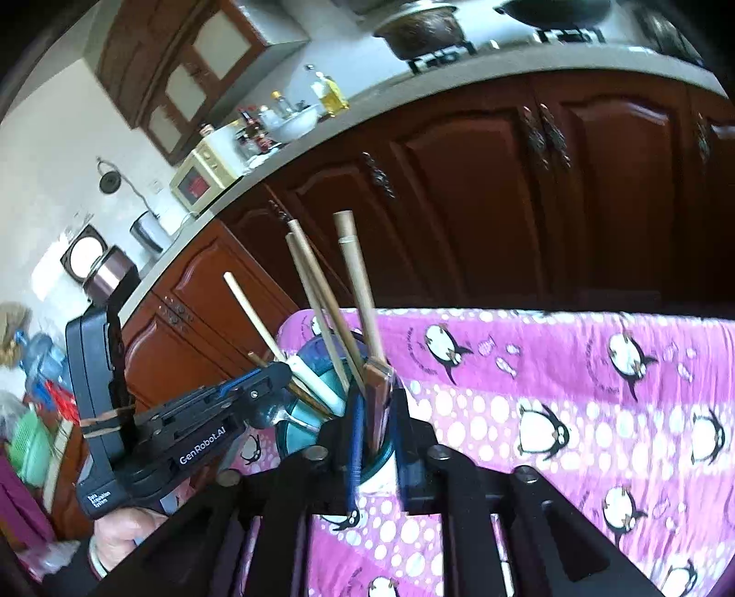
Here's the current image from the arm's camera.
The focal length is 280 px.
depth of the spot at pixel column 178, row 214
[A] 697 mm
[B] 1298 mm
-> [B]
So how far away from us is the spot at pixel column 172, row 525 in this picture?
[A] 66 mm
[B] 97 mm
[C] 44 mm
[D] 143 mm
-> [C]
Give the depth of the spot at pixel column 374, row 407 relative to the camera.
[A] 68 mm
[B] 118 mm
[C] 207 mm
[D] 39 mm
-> [B]
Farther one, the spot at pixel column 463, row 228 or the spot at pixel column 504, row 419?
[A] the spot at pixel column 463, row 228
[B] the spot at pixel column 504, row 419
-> [A]
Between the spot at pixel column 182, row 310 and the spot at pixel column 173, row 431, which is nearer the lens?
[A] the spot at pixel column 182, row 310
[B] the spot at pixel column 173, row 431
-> [B]
